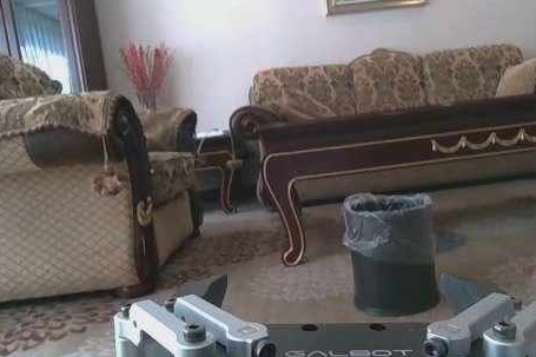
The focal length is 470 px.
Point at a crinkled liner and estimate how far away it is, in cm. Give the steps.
Pixel: (390, 229)
Edges: (346, 228), (433, 229)
Apparent size = √((433 − 346)² + (229 − 228)²) = 87 px
Actual size ≈ 21.7 cm
Depth = focal length × actual size / apparent size = 470 × 21.7 / 87 = 117.2 cm
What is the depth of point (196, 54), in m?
3.661
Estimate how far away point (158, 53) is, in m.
3.580
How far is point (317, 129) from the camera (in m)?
1.596
